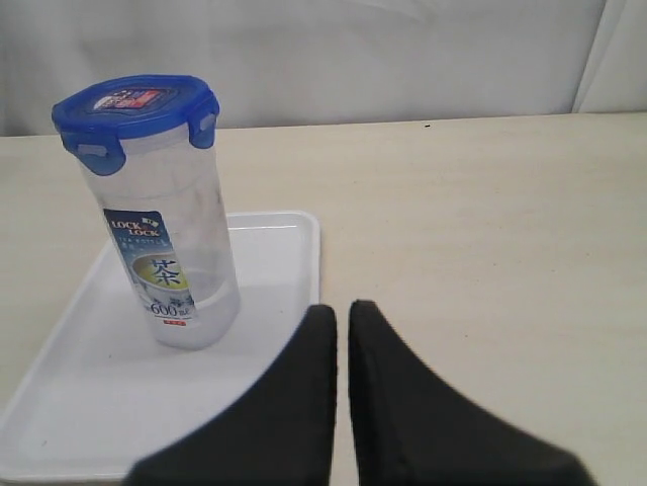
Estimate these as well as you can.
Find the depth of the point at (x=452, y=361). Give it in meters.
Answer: About 0.355 m
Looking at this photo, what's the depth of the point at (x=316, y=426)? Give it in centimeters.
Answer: About 6.5 cm
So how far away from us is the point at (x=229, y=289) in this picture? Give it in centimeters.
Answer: About 38.4 cm
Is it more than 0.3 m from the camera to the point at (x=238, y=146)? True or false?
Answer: True
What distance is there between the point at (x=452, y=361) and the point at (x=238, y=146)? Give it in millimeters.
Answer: About 429 mm
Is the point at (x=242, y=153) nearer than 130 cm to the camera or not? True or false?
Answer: True
